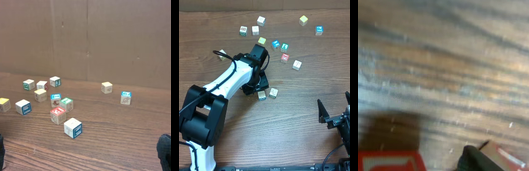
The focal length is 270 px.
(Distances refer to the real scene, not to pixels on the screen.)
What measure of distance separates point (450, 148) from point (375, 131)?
38 millimetres

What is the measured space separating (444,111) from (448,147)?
0.071ft

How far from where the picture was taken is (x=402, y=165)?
11.5 centimetres

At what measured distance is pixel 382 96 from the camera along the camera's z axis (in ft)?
0.35

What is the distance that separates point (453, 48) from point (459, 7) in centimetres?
1.6

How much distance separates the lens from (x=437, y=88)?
0.369 feet

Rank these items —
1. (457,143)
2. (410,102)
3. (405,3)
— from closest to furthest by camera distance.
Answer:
(405,3) < (410,102) < (457,143)

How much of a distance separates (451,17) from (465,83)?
0.03 metres

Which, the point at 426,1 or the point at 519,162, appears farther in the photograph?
the point at 519,162

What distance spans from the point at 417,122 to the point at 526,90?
0.05 metres

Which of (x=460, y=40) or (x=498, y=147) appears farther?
(x=498, y=147)

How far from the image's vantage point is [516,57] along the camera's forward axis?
11.8 cm

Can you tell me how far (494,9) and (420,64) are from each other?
3.3cm

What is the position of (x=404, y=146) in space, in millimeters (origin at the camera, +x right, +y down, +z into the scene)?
(-17, 27, 123)

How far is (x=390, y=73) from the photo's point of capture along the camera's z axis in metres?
0.10

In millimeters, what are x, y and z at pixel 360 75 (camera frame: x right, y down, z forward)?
(-31, -3, 98)

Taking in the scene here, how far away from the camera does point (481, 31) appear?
10.6cm

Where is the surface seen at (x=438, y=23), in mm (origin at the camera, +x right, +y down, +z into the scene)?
(-2, -22, 98)

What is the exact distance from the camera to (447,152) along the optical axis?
0.13m

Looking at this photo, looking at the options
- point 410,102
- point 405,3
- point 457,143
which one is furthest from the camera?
point 457,143

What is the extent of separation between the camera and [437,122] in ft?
0.40

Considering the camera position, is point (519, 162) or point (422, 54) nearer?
point (422, 54)

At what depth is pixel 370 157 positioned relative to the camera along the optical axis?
0.12 metres
